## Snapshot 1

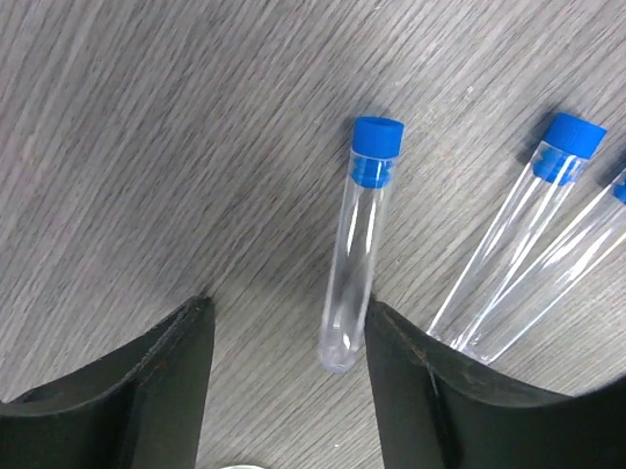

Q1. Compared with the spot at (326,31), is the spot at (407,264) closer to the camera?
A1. no

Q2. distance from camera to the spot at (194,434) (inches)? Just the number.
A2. 4.6

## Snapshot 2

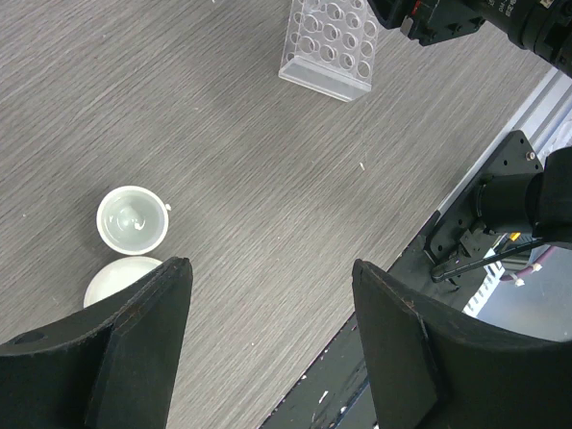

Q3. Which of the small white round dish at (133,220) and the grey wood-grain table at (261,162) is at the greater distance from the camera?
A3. grey wood-grain table

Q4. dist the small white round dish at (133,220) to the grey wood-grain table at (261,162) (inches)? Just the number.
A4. 4.7

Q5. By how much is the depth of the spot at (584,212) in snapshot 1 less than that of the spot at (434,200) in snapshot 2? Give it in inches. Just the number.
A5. 10.5

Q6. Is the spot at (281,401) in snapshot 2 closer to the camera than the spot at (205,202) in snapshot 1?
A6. no

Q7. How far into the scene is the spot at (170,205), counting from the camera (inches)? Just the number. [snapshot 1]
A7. 5.3

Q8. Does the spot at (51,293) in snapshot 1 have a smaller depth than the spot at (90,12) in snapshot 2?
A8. yes

